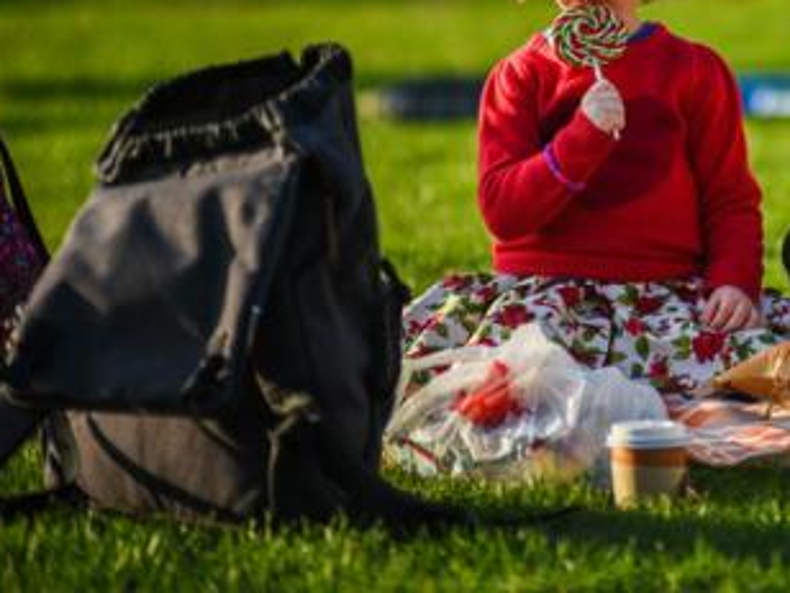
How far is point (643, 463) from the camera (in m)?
8.10
